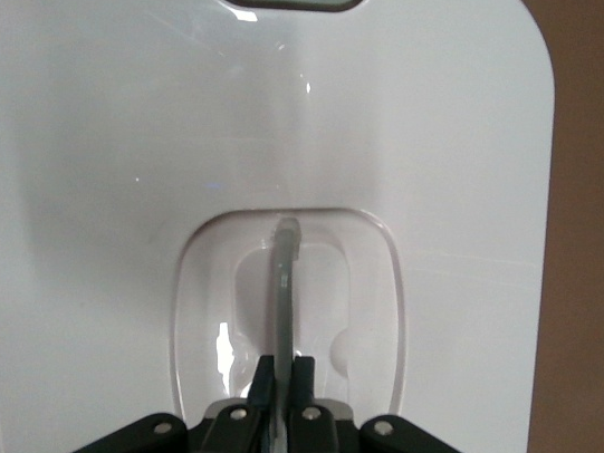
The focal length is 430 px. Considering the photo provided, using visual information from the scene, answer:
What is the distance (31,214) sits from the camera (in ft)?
0.52

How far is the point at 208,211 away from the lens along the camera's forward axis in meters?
0.17

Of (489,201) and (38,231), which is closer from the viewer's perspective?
(38,231)

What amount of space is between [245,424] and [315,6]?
0.469ft

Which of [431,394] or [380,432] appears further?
[431,394]

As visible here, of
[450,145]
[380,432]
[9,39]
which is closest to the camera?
[380,432]

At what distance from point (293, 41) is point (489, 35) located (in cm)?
8.0

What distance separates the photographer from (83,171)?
0.16 meters

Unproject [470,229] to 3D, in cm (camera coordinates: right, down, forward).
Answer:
(7.3, 0.1, 18.5)

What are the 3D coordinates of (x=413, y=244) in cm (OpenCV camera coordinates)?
(4.8, 0.8, 18.4)

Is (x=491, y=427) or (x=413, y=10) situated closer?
(x=413, y=10)

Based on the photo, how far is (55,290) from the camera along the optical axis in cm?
16.4

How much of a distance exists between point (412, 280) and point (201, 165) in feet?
0.33

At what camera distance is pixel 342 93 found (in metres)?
0.17

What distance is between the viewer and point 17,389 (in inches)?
6.61

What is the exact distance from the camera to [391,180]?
0.586ft

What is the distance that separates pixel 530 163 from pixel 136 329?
0.18 meters

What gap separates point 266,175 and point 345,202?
34 mm

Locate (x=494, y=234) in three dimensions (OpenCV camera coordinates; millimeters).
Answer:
(84, 4, 187)

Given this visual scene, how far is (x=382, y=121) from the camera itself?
17.4cm

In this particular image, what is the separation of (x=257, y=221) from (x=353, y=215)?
4.0cm

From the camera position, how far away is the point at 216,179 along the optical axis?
6.64 inches

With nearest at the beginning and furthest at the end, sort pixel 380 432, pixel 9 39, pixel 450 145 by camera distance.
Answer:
pixel 380 432
pixel 9 39
pixel 450 145
